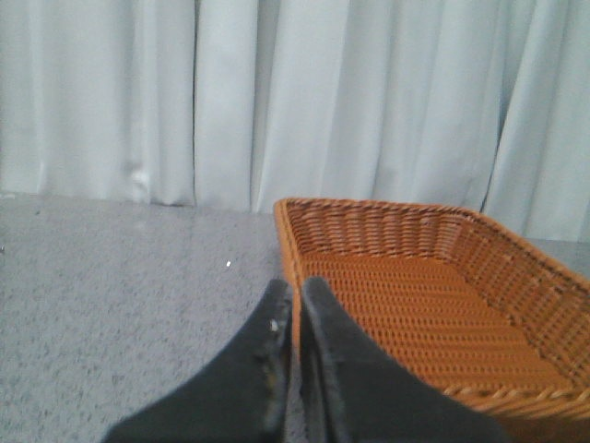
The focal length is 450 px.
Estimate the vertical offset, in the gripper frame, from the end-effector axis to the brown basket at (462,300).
Down 6.5 inches.
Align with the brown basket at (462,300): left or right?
Right.
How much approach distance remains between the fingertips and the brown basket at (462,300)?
About 10.7 inches.
